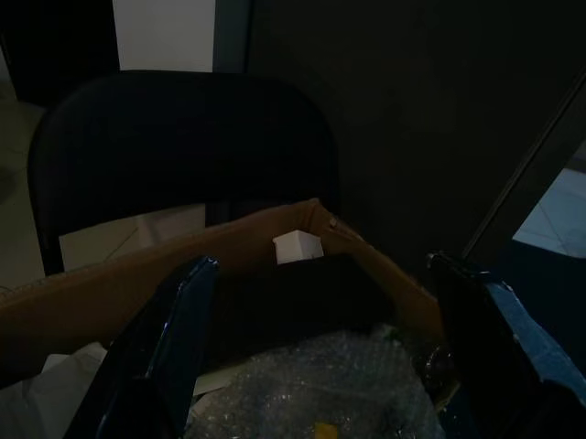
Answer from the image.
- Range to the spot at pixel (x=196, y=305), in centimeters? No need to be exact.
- around 9 centimeters
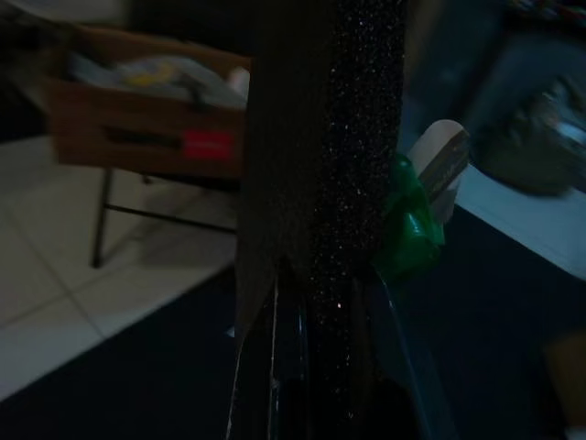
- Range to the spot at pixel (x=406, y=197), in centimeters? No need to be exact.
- around 10 centimeters
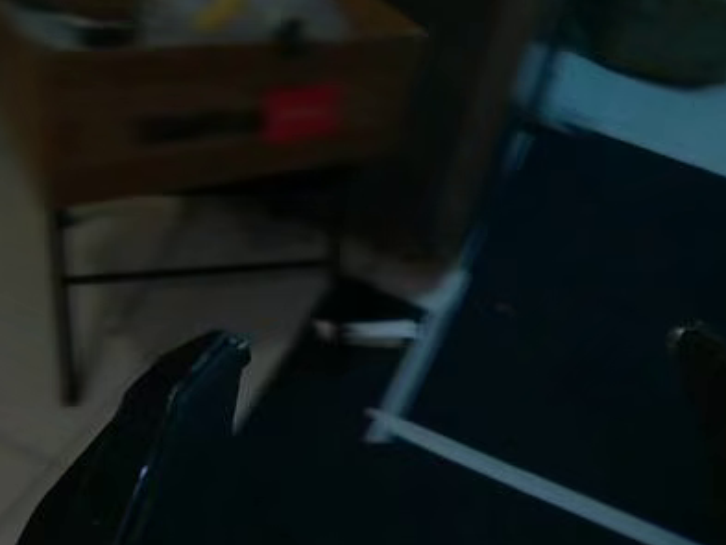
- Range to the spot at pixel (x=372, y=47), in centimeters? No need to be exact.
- around 86 centimeters
